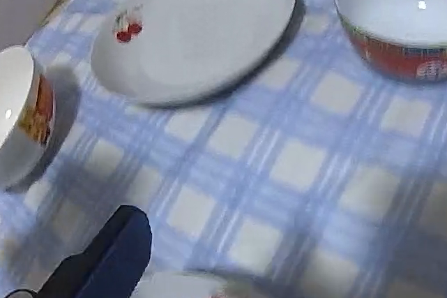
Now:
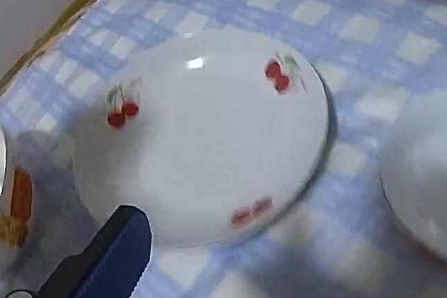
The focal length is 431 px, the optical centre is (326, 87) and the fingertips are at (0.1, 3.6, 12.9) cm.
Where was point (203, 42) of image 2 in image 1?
out of view
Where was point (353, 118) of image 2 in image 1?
out of view
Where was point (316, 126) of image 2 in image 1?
[287, 3]
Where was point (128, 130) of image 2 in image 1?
[134, 42]
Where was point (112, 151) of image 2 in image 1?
[122, 58]
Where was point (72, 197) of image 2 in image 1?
[87, 102]
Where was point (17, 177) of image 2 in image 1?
[42, 83]
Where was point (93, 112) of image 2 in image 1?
[103, 36]
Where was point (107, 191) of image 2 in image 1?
[119, 85]
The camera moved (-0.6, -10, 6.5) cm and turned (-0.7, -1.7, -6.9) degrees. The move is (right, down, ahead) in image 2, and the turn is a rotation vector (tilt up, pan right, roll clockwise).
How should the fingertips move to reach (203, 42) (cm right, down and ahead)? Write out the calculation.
In image 1: out of view, so can't triangulate
Estimated depth ≈ 34.8 cm
Right of the camera ≈ -10.2 cm
Down from the camera ≈ -3.7 cm
From the fingertips = (right, down, depth) − fingertips = (-10.2, -3.7, 34.8) − (0.1, 3.6, 12.9) = (-10.3, -7.3, 21.9) cm
Between the fingers? no
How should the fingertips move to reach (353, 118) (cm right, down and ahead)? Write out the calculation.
In image 1: out of view, so can't triangulate
Estimated depth ≈ 29.3 cm
Right of the camera = (x − centre x) × depth ÷ focal length = (353 − 326) × 29.3 ÷ 431 = 1.8 cm
Down from the camera = (y − centre y) × depth ÷ focal length = (118 − 87) × 29.3 ÷ 431 = 2.1 cm
From the fingertips = (right, down, depth) − fingertips = (1.8, 2.1, 29.3) − (0.1, 3.6, 12.9) = (1.7, -1.5, 16.4) cm
Between the fingers? no
